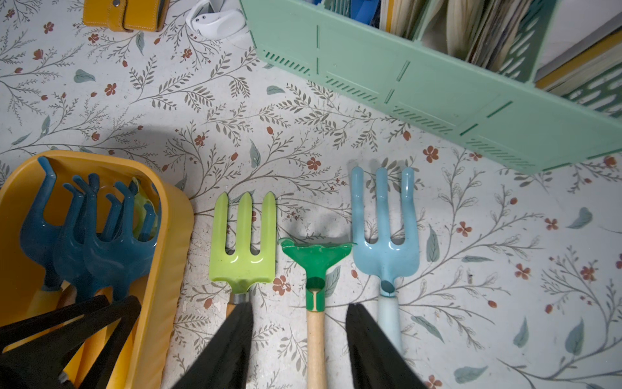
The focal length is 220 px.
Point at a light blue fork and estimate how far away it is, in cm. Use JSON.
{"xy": [385, 260], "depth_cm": 22.2}
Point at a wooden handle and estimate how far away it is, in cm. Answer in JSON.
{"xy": [316, 361], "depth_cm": 19.9}
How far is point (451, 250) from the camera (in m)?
0.23
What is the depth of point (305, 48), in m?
0.22
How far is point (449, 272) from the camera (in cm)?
22.3
